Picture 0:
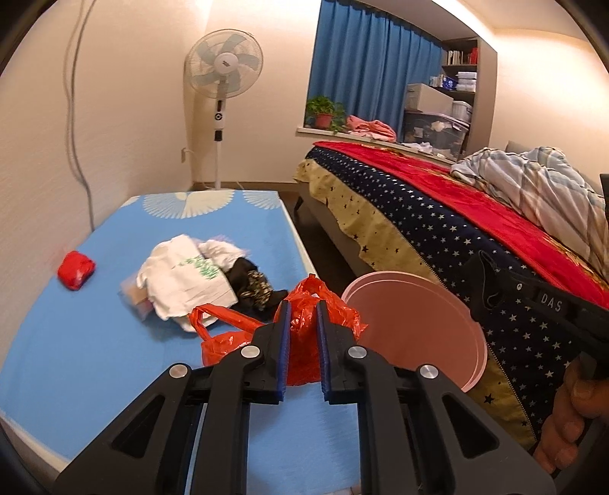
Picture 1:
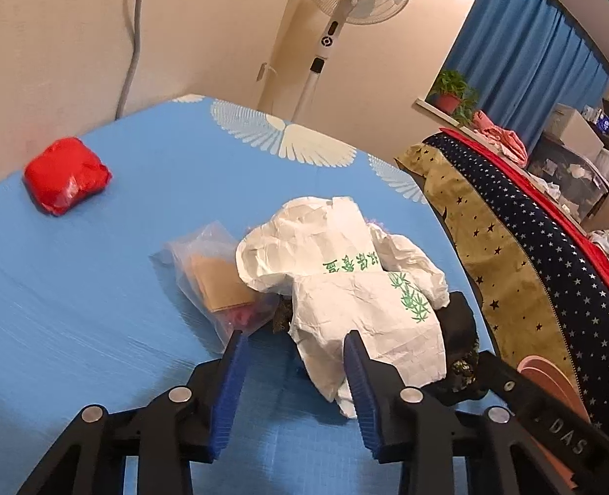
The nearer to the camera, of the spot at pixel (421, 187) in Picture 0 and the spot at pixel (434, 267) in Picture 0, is the spot at pixel (434, 267) in Picture 0.
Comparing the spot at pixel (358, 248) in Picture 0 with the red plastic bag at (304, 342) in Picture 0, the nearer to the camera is the red plastic bag at (304, 342) in Picture 0.
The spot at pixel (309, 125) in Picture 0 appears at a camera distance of 175.7cm.
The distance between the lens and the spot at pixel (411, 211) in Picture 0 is 47.3cm.
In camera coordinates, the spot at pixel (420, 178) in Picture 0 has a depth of 53.1cm.
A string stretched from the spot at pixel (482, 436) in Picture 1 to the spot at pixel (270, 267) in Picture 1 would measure 11.8cm.
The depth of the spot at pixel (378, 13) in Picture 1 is 94.1cm.
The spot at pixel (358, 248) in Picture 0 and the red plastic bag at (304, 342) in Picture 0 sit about 61.2cm from each other.
